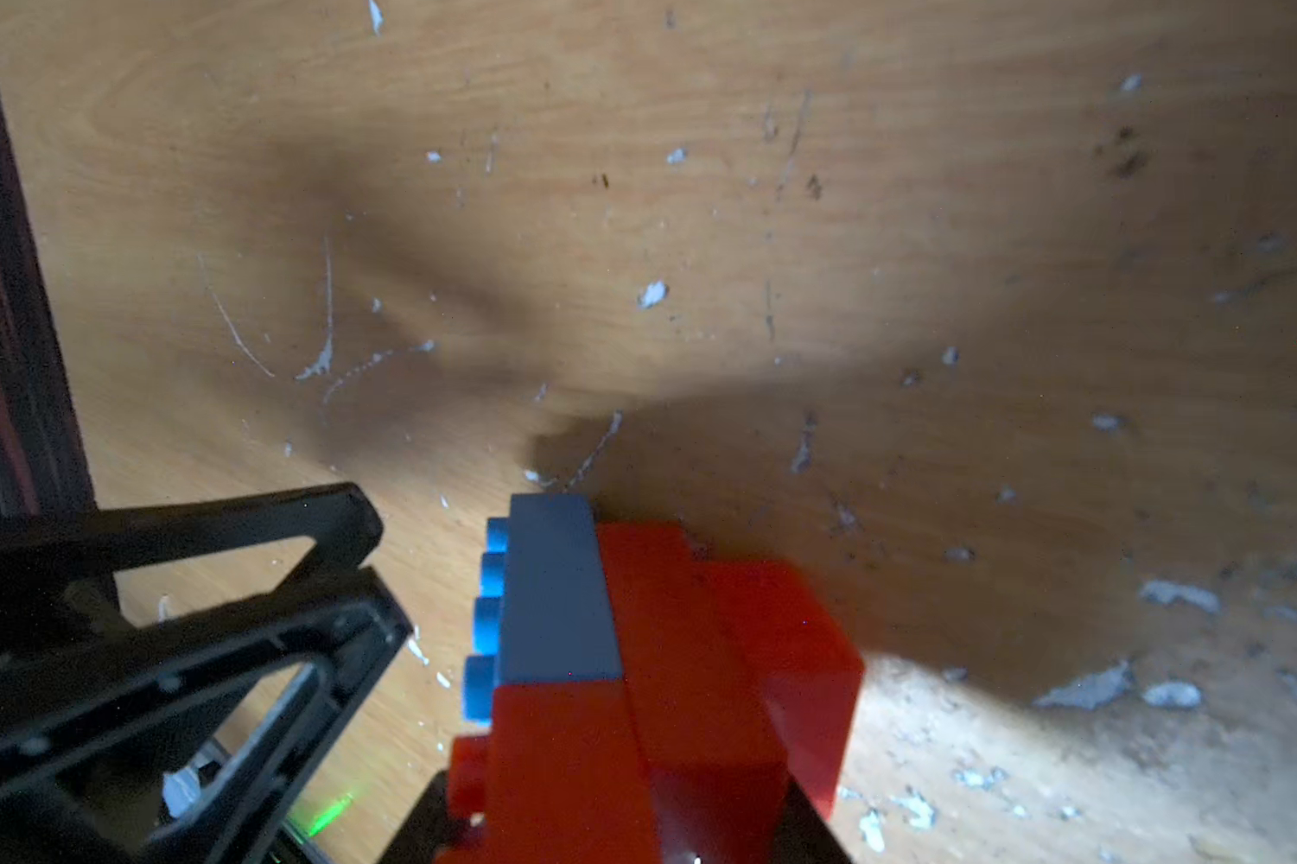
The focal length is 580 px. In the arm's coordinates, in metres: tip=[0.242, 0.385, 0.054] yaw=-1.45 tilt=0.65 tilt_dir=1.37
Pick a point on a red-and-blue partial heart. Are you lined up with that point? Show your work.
Red-and-blue partial heart: at (614, 699)
Spot straight below the gripper: (713, 657)
Offset right in the picture: about 0.007 m (measured parallel to the ground, though from here the point appears left of the landing spot)
Offset up in the picture: about 0.023 m (measured parallel to the ground, though from here the point appears below the landing spot)
Picture right, in the arm's axes = (cos(yaw), sin(yaw)) = (cos(-1.45), sin(-1.45)) = (0.121, -0.993)
Picture up, in the arm's axes = (-sin(yaw), cos(yaw)) = (0.993, 0.121)
Move = offset right * picture right + offset up * picture up = 0.007 * (0.121, -0.993) + 0.023 * (0.993, 0.121) = (0.024, -0.004) m
Goal = tip + move = (0.242, 0.385) + (0.024, -0.004) = (0.266, 0.381) m
Distance to move = sqrt(0.024^2 + (-0.004)^2) = 0.024 m
Lined up (within 0.02 m)? 0.024 >= 0.02, so no
